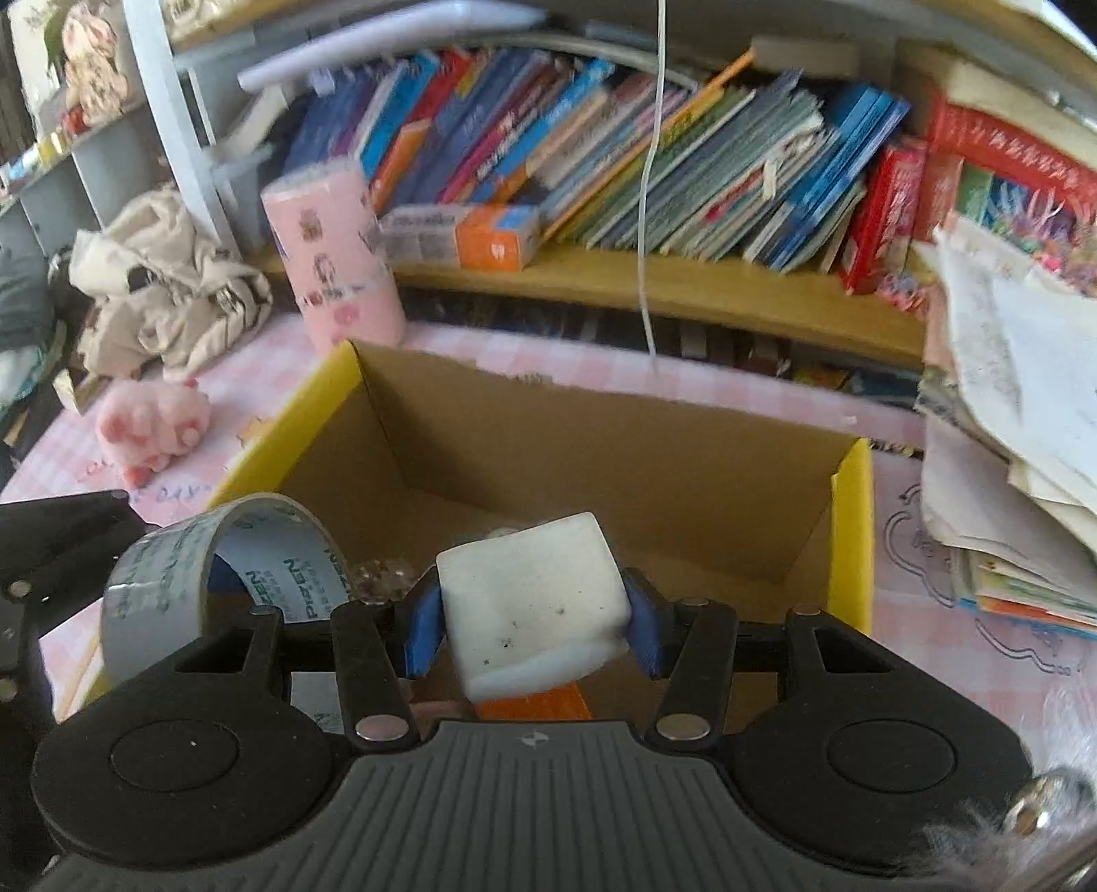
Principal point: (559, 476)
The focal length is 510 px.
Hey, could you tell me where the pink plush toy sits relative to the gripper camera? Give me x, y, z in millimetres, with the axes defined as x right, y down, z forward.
(-307, -28, 329)
